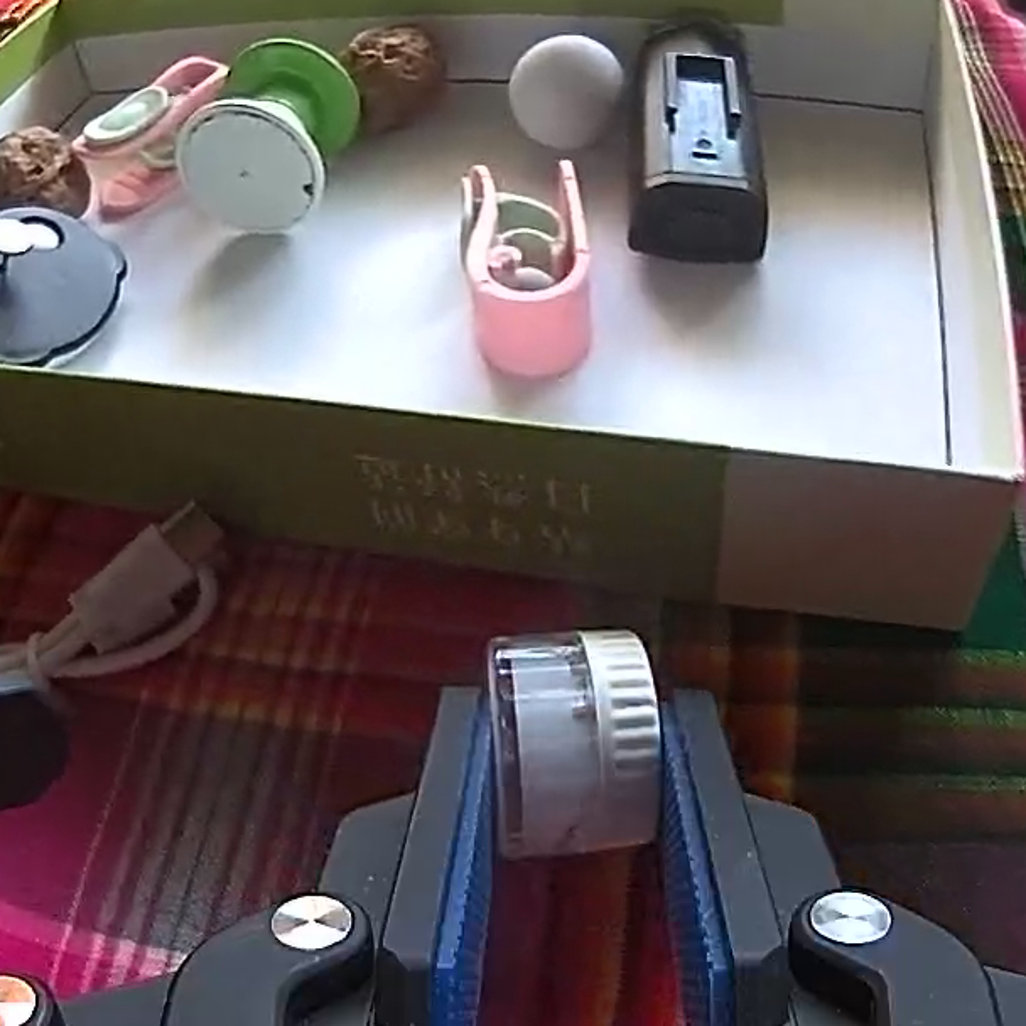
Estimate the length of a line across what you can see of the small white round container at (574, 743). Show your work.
True span ~ 2.6 cm
Opposite edges: (569, 634), (585, 854)
Span in the image = sqrt((585 - 569)**2 + (854 - 634)**2) = 221 px
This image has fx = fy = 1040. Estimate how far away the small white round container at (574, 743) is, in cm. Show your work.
Depth = focal length * true span / span in the image = 1040 * 2.6 / 221 = 12.2 cm
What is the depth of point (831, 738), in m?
0.134
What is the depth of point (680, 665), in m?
0.144
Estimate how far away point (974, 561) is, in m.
0.128
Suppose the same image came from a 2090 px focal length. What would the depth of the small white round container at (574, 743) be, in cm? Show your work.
Depth = focal length * true span / span in the image = 2090 * 2.6 / 221 = 24.6 cm
